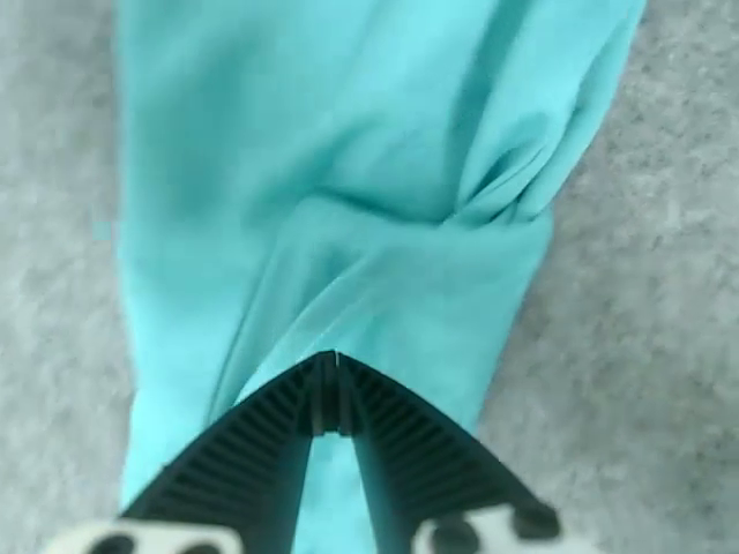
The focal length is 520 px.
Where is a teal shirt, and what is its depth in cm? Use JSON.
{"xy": [344, 167], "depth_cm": 14.5}
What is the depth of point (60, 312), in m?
0.191
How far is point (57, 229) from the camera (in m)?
0.182
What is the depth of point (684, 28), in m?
0.133
